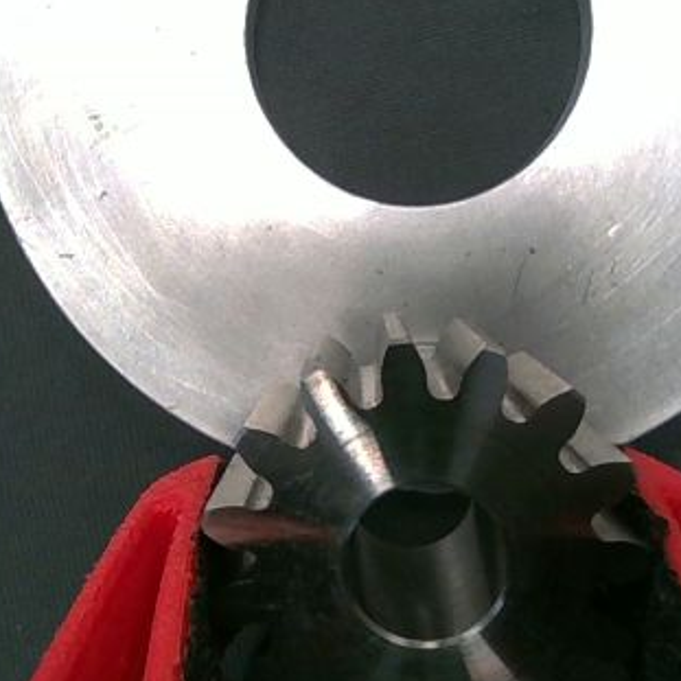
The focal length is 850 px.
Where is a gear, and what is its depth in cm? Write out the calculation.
Location: (474, 467)
Opposite edges: (259, 659), (599, 435)
Apparent size = sqrt((599 - 259)**2 + (659 - 435)**2) = 407 px
Physical size ~ 3.9 cm
Distance from the camera = focal length * physical size / apparent size = 850 * 3.9 / 407 = 8.1 cm
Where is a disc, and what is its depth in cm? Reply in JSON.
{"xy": [640, 259], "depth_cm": 12.4}
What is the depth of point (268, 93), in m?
0.131
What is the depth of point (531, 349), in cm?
12.7
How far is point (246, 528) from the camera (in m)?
0.077
